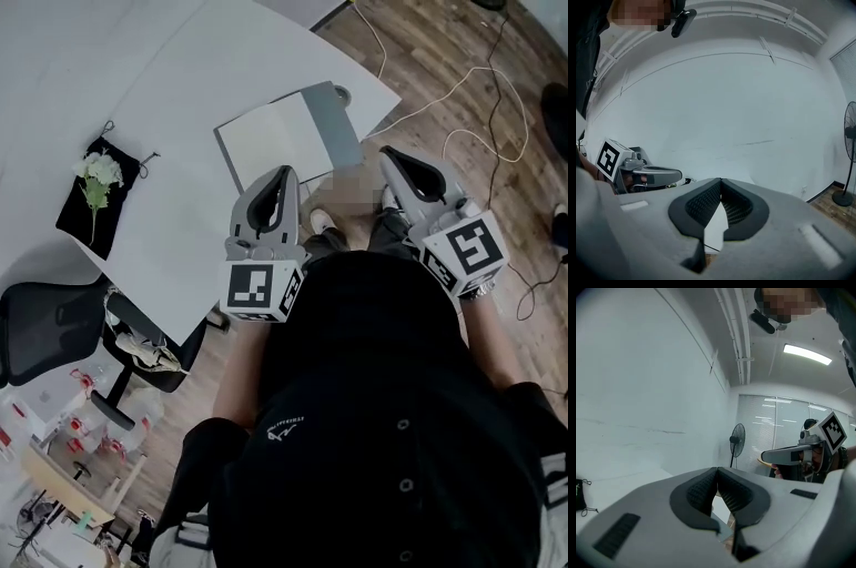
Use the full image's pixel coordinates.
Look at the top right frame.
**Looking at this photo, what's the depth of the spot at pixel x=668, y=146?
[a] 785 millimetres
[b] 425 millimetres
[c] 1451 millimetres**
a

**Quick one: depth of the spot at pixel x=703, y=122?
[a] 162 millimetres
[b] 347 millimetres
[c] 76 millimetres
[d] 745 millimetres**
d

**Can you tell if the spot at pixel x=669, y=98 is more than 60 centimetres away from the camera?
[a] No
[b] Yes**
b

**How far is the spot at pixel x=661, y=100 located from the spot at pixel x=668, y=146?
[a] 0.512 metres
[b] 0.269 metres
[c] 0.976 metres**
a

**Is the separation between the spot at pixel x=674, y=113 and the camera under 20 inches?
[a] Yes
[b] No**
b

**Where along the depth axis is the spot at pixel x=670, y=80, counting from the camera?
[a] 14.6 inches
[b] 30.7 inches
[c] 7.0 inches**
b

